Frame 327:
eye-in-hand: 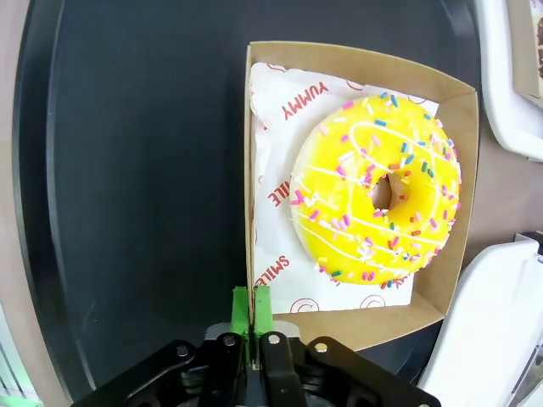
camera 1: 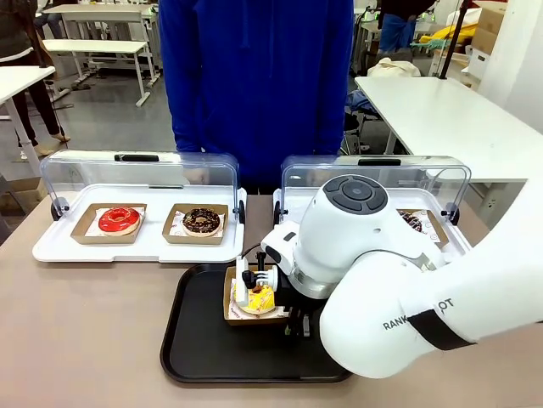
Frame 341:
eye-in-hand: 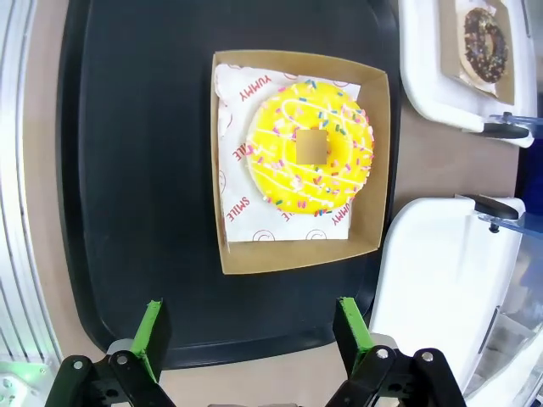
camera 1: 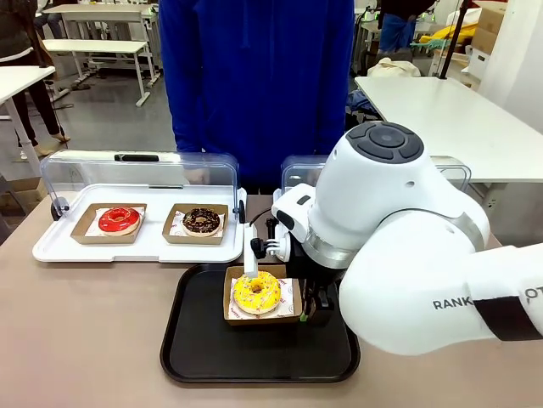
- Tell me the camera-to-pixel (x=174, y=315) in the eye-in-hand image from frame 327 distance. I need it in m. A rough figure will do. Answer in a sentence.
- Pixel (x=174, y=315) in the eye-in-hand image from frame 327 has a depth from the camera of 0.16 m.
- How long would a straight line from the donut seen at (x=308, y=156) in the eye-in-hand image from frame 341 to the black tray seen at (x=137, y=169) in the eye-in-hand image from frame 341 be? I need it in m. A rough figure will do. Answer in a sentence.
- The estimated distance from the black tray seen at (x=137, y=169) in the eye-in-hand image from frame 341 to the donut seen at (x=308, y=156) in the eye-in-hand image from frame 341 is 0.12 m.
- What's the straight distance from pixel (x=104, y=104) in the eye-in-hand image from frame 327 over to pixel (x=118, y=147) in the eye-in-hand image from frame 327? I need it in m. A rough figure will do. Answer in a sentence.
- The estimated distance from pixel (x=118, y=147) in the eye-in-hand image from frame 327 to pixel (x=104, y=104) in the eye-in-hand image from frame 327 is 0.02 m.
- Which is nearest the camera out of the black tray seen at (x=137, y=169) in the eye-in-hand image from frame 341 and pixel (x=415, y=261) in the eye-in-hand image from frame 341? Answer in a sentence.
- Looking at the black tray seen at (x=137, y=169) in the eye-in-hand image from frame 341 and pixel (x=415, y=261) in the eye-in-hand image from frame 341, what sits nearer the lens is the black tray seen at (x=137, y=169) in the eye-in-hand image from frame 341.
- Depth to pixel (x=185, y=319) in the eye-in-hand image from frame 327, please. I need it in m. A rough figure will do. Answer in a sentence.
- Looking through the camera, pixel (x=185, y=319) in the eye-in-hand image from frame 327 is about 0.16 m away.
